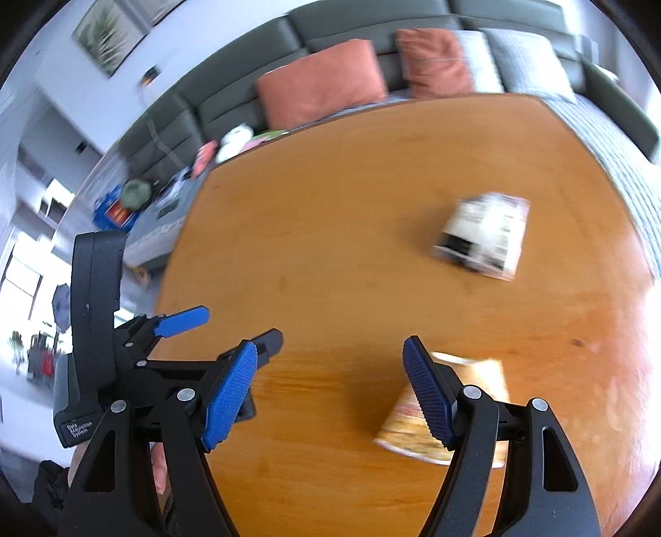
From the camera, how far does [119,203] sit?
127.4cm

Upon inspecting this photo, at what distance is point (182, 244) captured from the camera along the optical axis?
40.8cm

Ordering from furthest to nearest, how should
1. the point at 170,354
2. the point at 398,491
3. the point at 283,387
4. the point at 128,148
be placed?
the point at 128,148 > the point at 170,354 > the point at 283,387 > the point at 398,491

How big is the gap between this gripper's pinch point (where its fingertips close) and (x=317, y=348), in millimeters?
102

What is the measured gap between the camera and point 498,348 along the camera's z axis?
16.6 cm

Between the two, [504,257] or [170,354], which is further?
[170,354]

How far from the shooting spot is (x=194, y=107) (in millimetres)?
1102

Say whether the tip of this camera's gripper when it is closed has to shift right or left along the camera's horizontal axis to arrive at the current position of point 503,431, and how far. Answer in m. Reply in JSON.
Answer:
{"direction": "right", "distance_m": 0.059}

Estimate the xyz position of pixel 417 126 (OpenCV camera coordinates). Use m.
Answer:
(0.132, -0.229, 0.314)

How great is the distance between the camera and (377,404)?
0.185 m

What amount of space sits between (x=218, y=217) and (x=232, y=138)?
903 mm

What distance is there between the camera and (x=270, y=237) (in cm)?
31.5

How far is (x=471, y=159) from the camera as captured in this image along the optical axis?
25.3cm

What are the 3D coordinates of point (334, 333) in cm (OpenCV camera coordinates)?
(0.4, 4.9, 22.8)

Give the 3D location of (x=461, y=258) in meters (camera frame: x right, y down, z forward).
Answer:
(0.116, -0.019, 0.203)

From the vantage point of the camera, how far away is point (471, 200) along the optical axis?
0.206 meters

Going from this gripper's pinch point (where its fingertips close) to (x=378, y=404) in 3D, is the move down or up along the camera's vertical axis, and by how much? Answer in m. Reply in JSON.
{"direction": "down", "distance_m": 0.064}

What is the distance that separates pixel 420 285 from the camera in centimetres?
21.6

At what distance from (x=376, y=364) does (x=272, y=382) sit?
0.336 ft

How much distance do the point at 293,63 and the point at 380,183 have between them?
0.975 m

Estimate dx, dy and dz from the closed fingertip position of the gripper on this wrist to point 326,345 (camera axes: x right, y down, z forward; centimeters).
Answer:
(-0.4, 2.4, 9.6)

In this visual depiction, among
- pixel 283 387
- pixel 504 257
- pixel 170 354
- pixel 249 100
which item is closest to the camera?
pixel 504 257

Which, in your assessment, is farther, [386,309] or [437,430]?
[386,309]

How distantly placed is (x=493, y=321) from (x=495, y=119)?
1.033ft

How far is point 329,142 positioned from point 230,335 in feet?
1.059

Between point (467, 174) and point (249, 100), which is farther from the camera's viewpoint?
point (249, 100)

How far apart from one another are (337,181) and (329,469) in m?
0.323
